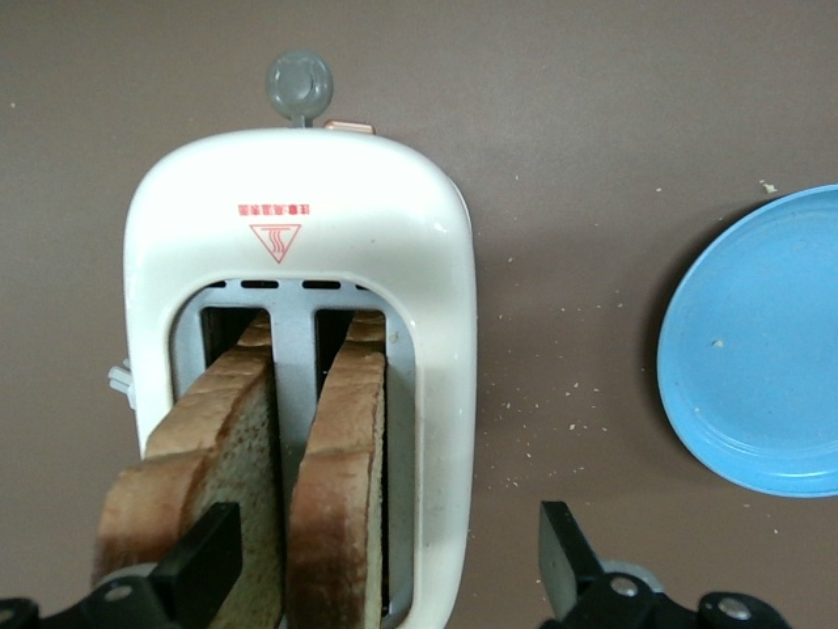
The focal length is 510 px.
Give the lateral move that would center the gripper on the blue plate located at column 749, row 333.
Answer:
Right: 22.0 cm
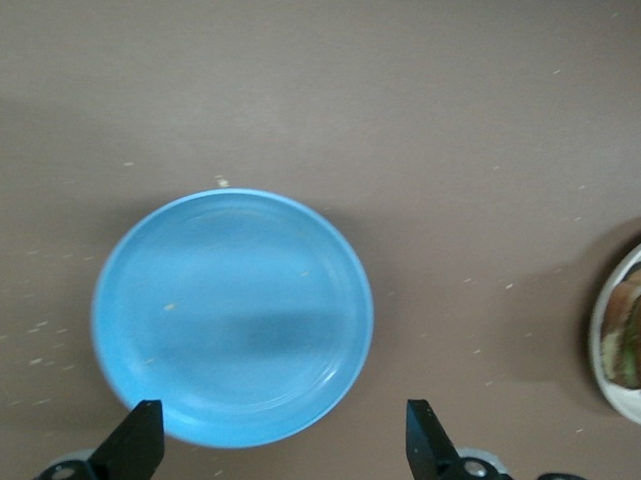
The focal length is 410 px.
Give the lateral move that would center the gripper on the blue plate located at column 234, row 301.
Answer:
Left: 4.9 cm
